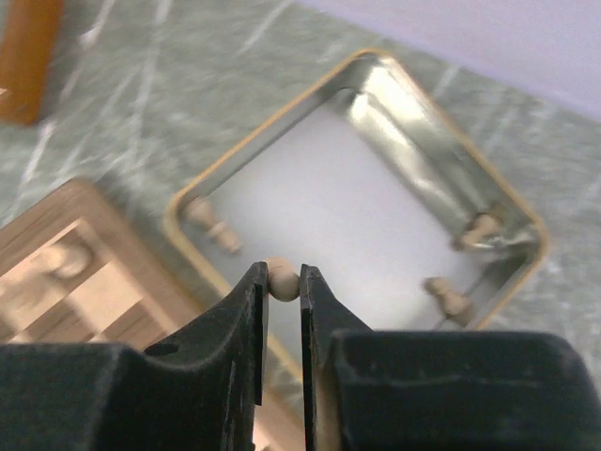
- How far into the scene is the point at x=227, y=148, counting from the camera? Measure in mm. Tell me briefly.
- The estimated depth of the point at x=227, y=148 from the camera is 298 mm.
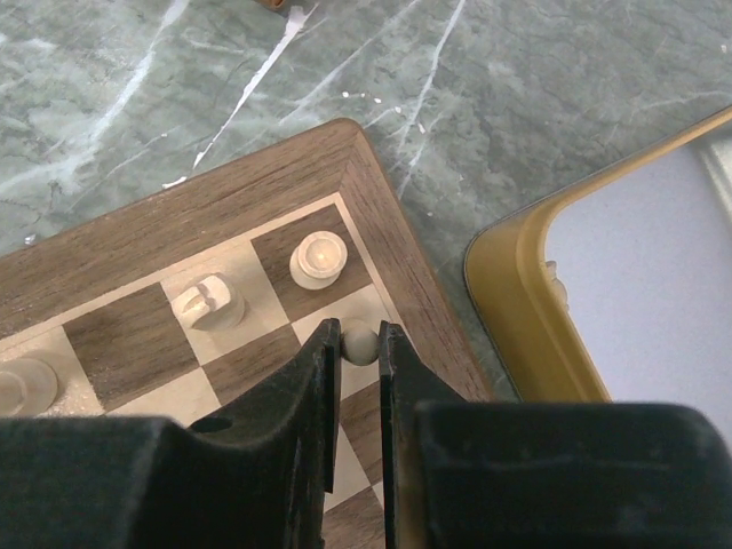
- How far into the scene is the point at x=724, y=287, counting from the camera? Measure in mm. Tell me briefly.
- The estimated depth of the point at x=724, y=287 from the camera is 220 mm.
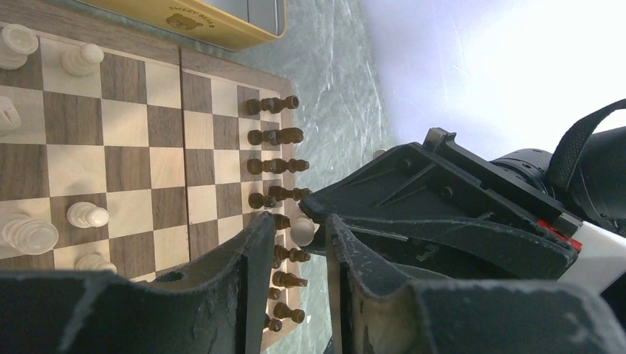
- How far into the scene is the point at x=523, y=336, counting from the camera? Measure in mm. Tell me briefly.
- The estimated depth of the point at x=523, y=336 from the camera is 31 mm.
